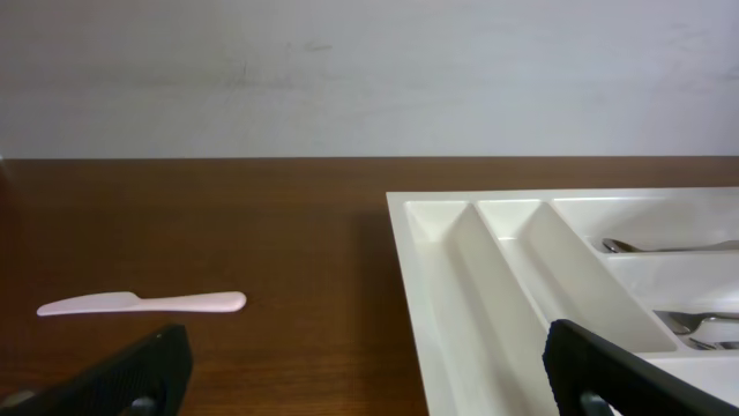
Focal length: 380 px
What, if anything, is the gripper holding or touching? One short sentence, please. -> The gripper doesn't appear to be holding or touching anything.
I wonder if the point at (393, 254) is further away from the camera than the point at (21, 154). Return JSON. -> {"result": false}
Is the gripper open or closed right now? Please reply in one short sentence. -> The gripper is open.
the point at (663, 264) or the pale wall at (370, 69) nearer to camera
Return JSON. -> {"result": "point at (663, 264)"}
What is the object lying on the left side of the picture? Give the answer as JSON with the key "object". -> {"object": "pale pink knife"}
